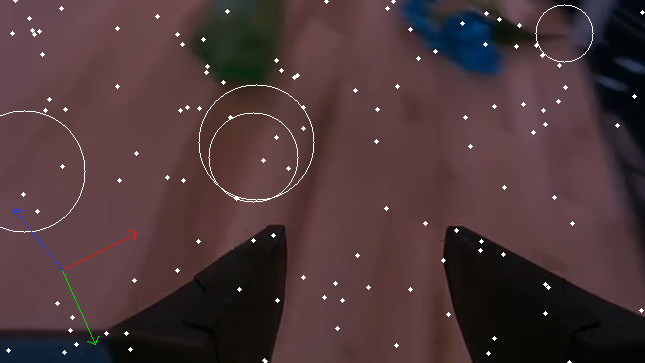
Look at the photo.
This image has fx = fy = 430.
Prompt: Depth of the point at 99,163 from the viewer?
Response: 9.3in

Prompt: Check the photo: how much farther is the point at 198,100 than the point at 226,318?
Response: 8.8in

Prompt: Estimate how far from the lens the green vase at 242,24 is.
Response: 10.8in

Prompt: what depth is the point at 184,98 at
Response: 11.1in

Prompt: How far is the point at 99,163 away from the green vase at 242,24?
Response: 4.8in

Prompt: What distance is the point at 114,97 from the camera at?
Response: 10.3in

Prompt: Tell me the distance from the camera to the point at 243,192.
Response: 10.3in

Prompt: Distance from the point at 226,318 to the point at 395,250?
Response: 9.2in

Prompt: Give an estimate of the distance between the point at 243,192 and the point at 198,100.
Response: 2.8in

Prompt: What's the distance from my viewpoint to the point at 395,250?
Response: 11.2in

